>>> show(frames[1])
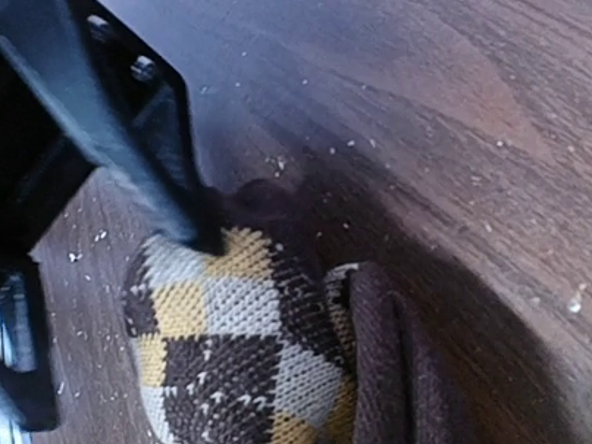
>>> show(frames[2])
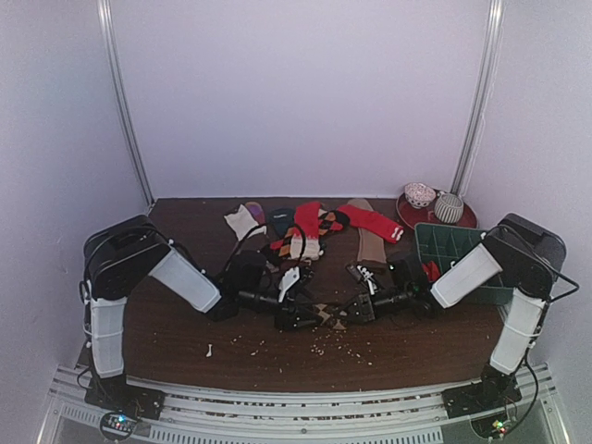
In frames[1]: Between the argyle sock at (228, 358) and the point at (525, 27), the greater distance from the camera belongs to the point at (525, 27).
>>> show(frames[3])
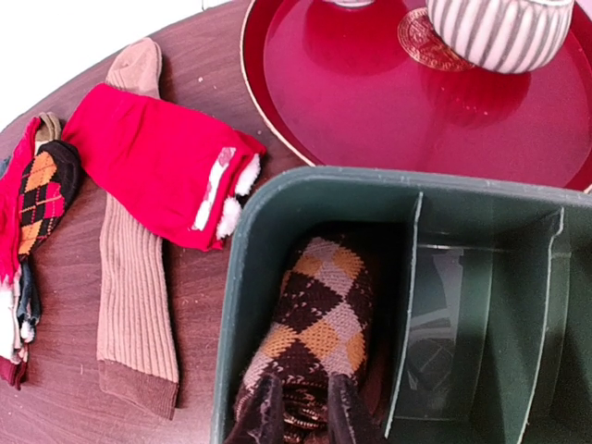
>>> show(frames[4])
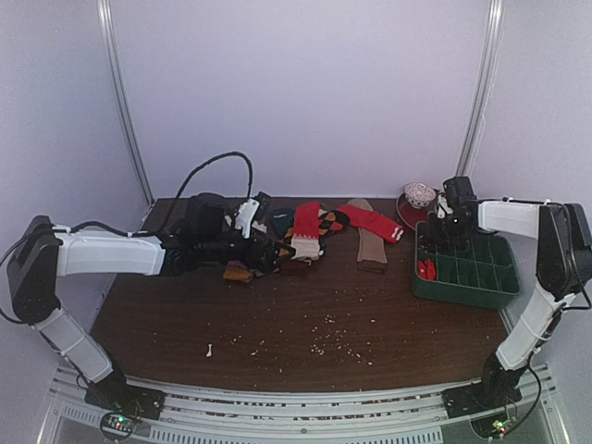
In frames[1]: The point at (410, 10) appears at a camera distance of 13.9 centimeters.
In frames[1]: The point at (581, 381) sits 8.3 centimeters from the camera.
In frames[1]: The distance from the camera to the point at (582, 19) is 10.0 centimeters.
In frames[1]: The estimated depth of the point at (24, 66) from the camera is 9.9 centimeters.
